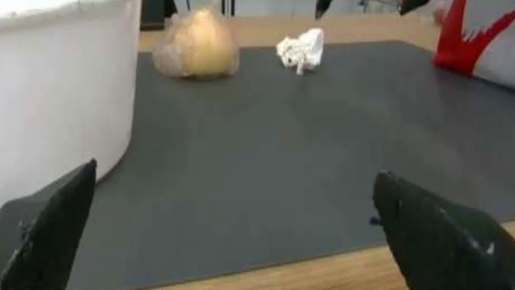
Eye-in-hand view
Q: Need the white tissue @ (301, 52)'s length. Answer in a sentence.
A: In real life, the white tissue @ (301, 52) is about 5.3 centimetres long.
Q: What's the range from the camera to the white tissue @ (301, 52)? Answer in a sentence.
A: The range from the camera to the white tissue @ (301, 52) is 45.6 centimetres.
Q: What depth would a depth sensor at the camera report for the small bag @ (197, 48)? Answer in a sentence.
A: The range from the camera to the small bag @ (197, 48) is 40.9 centimetres.
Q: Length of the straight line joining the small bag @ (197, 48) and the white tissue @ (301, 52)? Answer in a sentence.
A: As the crow flies, the small bag @ (197, 48) to the white tissue @ (301, 52) is 13.9 centimetres.
